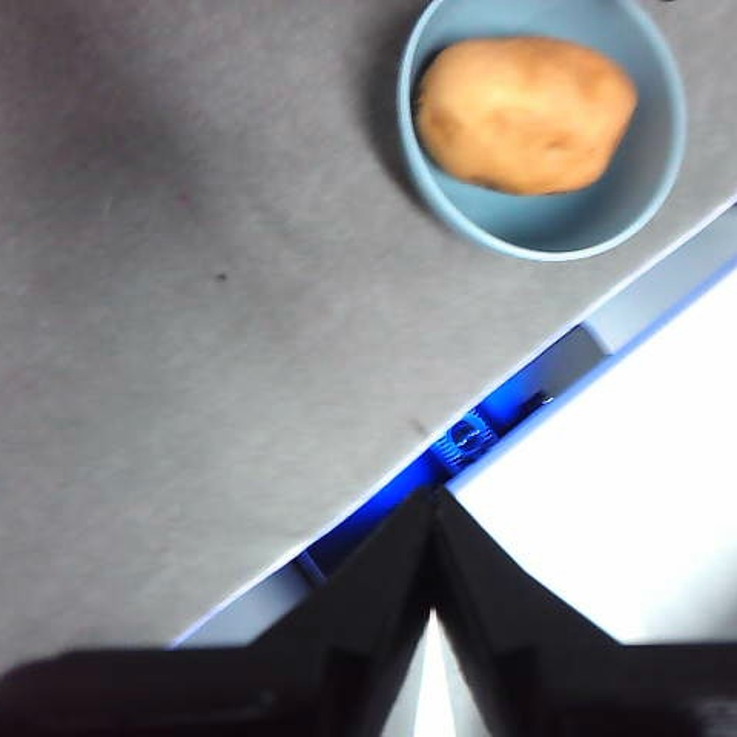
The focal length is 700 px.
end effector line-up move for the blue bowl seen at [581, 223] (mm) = 66 to the right, 23 up
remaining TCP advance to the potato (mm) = 191
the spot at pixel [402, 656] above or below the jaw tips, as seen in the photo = below
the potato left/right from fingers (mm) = 34 to the right
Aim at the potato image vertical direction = up
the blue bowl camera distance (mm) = 310
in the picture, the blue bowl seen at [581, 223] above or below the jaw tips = above
